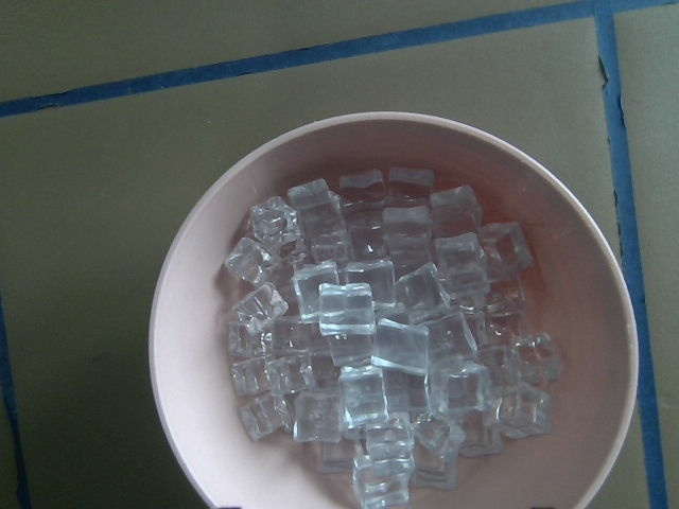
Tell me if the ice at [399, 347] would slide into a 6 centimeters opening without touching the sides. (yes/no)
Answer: yes
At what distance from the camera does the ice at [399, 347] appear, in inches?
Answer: 9.6 inches
